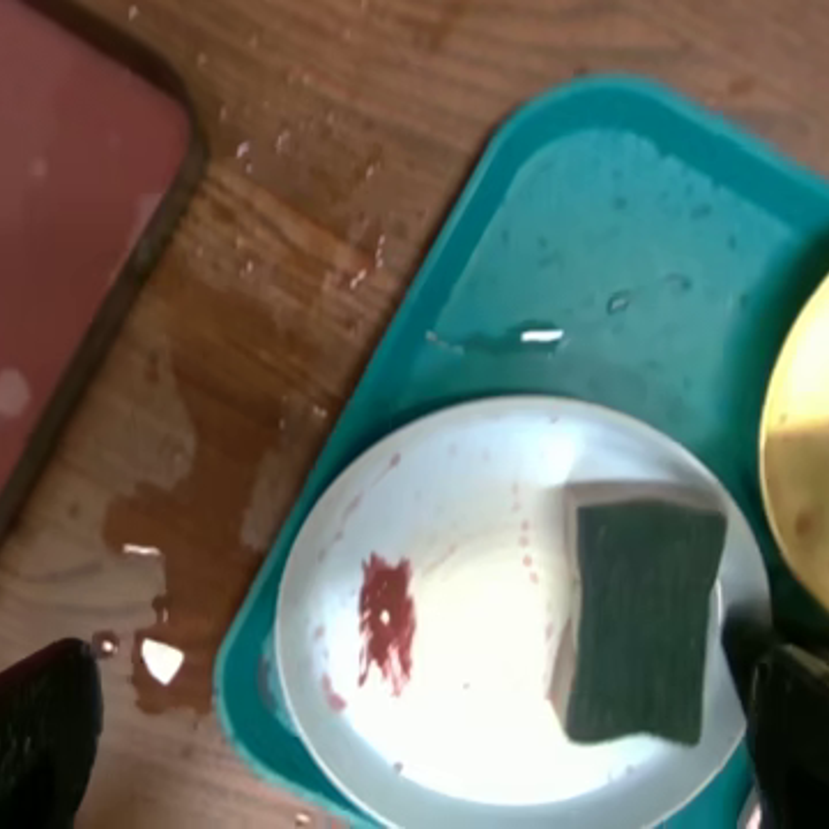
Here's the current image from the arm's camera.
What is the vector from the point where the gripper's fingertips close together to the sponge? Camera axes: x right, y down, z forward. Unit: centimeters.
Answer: [7.9, 0.7, 17.1]
